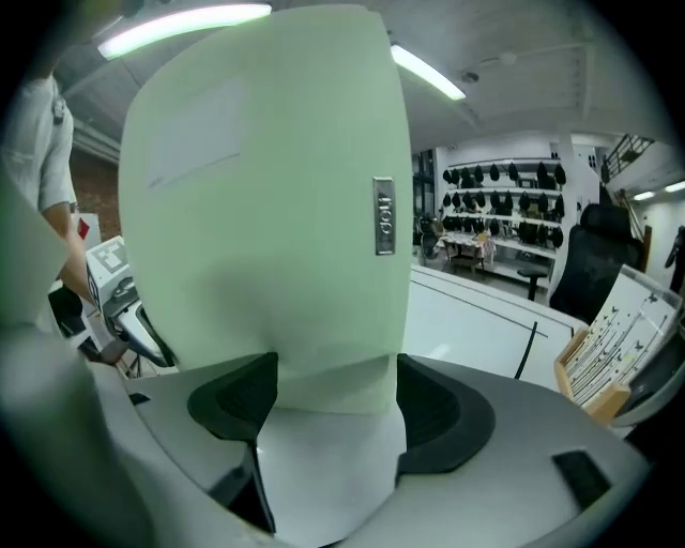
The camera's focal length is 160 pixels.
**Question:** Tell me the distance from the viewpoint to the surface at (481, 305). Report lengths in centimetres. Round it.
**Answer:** roughly 25 centimetres

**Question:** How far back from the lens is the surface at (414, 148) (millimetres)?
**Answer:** roughly 3148 millimetres

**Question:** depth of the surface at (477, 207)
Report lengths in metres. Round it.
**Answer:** roughly 2.03 metres

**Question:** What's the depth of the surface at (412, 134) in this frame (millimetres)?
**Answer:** roughly 2677 millimetres

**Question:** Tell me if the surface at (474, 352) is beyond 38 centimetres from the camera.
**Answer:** nope

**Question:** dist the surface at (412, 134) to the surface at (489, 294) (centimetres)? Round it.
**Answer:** roughly 413 centimetres

